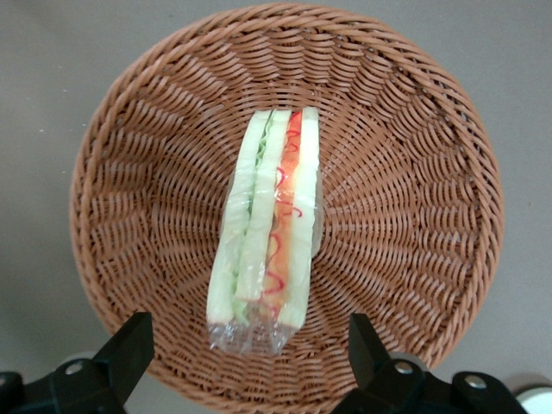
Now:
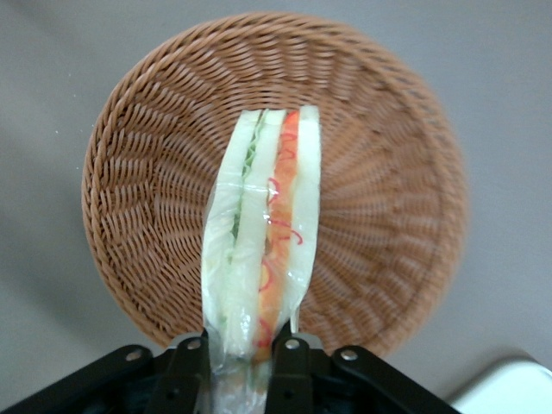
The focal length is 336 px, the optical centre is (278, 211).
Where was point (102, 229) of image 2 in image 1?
[92, 242]
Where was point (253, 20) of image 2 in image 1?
[279, 11]
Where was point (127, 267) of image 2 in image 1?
[118, 286]
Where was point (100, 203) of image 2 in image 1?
[91, 211]
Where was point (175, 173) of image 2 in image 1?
[177, 180]
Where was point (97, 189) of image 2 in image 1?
[88, 195]
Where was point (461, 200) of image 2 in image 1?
[498, 216]
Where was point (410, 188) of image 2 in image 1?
[437, 202]
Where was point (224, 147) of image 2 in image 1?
[234, 150]
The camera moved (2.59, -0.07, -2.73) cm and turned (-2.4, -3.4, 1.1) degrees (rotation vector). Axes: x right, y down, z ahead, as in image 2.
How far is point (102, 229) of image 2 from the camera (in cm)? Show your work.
In image 1: (92, 242)
Lens distortion: small
Without the rotation = (92, 242) rotated by (2.4, 3.4, -1.1) degrees = (118, 230)
Disparity in x = 118 − 102 = 16 px
Pixels from centre = 118 − 278 = -160 px
Depth = (focal length × move right − pixels from centre × move ahead) / disparity = (336 × 2.59 − (-160) × (-2.73)) / 16 = (870.24 − 436.8) / 16 = 433.44 / 16 = 27.1 cm
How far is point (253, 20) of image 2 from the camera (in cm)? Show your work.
In image 1: (279, 11)
Lens distortion: small
Without the rotation = (279, 11) rotated by (2.4, 3.4, -1.1) degrees = (295, -9)
Disparity in x = 295 − 253 = 42 px
Pixels from centre = 295 − 278 = 17 px
Depth = (focal length × move right − pixels from centre × move ahead) / disparity = (336 × 2.59 − 17 × (-2.73)) / 42 = (870.24 − (-46.41)) / 42 = 916.65 / 42 = 21.8 cm
